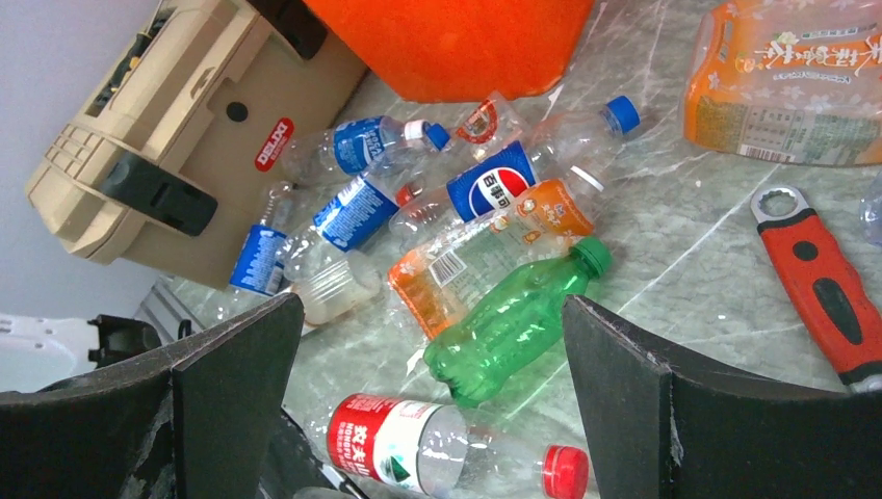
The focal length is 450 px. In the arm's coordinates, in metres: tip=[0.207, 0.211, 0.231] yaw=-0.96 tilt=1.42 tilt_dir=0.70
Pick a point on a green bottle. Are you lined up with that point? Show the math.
Green bottle: at (510, 327)
Spot straight below the gripper: (607, 412)
Error right in the image ≈ -0.045 m
Error up in the image ≈ 0.053 m
Image right, in the arm's axes = (cos(yaw), sin(yaw)) = (cos(-0.96), sin(-0.96)) = (0.574, -0.819)
Image up, in the arm's axes = (-sin(yaw), cos(yaw)) = (0.819, 0.574)
Move = error right × image right + error up × image up = -0.045 × (0.574, -0.819) + 0.053 × (0.819, 0.574) = (0.018, 0.067) m
Target = tip + move = (0.207, 0.211) + (0.018, 0.067) = (0.225, 0.278) m
Length of the move = √(0.018² + 0.067²) = 0.069 m
Lined up (within 0.02 m)? 0.069 ≥ 0.02, so no
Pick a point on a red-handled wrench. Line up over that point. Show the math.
Red-handled wrench: at (819, 276)
Spot straight below the gripper: (607, 412)
Error right in the image ≈ 0.142 m
Error up in the image ≈ 0.064 m
Image right, in the arm's axes = (cos(yaw), sin(yaw)) = (cos(-0.96), sin(-0.96)) = (0.574, -0.819)
Image up, in the arm's axes = (-sin(yaw), cos(yaw)) = (0.819, 0.574)
Move = error right × image right + error up × image up = 0.142 × (0.574, -0.819) + 0.064 × (0.819, 0.574) = (0.134, -0.080) m
Target = tip + move = (0.207, 0.211) + (0.134, -0.080) = (0.341, 0.131) m
Length of the move = √(0.134² + (-0.080)²) = 0.156 m
Lined up to begin with (within 0.02 m)? 0.156 ≥ 0.02, so no
